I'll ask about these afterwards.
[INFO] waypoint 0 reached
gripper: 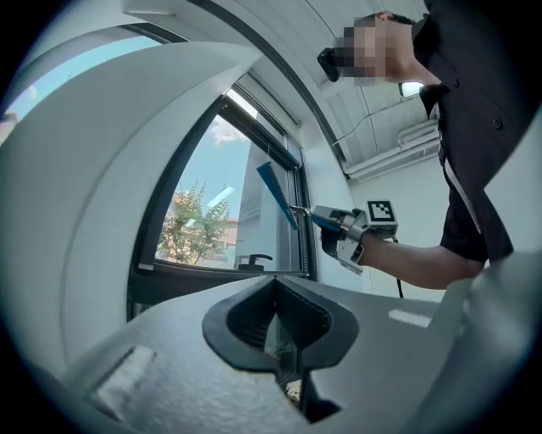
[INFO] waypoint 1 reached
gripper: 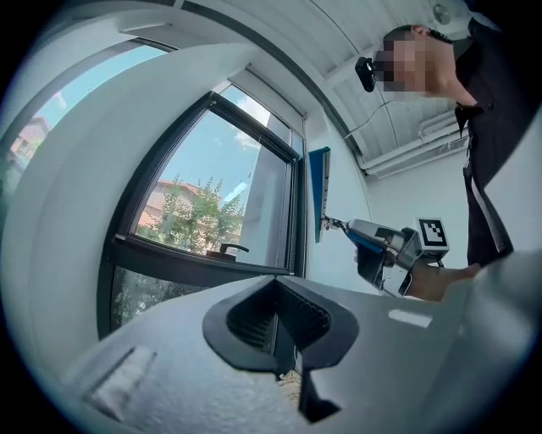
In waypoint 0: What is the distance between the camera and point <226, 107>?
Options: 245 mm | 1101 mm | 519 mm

519 mm

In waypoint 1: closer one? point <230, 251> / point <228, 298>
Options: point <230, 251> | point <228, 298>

point <228, 298>

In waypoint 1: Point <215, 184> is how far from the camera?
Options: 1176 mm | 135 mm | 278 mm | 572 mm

572 mm

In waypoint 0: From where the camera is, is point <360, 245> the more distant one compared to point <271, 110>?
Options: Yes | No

No

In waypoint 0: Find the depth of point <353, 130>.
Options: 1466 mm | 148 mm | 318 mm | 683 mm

1466 mm

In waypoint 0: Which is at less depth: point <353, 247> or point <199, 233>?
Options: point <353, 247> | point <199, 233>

point <353, 247>

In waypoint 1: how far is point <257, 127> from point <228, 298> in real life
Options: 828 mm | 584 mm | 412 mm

828 mm

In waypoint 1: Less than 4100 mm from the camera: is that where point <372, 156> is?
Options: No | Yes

Yes

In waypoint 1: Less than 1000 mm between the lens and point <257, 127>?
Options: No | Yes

Yes

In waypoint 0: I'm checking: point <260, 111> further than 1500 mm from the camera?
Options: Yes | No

No

